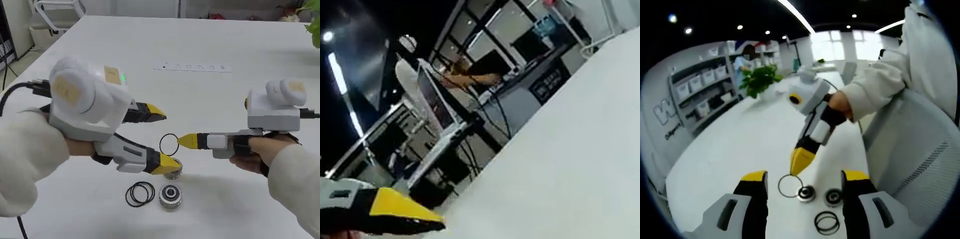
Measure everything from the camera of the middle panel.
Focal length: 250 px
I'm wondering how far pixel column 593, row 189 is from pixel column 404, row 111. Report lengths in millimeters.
about 5364 mm
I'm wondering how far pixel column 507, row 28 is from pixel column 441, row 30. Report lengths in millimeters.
about 1380 mm
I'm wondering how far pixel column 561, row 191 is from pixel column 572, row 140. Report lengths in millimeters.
about 135 mm
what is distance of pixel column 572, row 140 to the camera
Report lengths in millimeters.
about 417 mm
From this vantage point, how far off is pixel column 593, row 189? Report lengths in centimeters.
about 26 cm
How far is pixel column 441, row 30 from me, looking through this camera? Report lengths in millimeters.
about 4790 mm
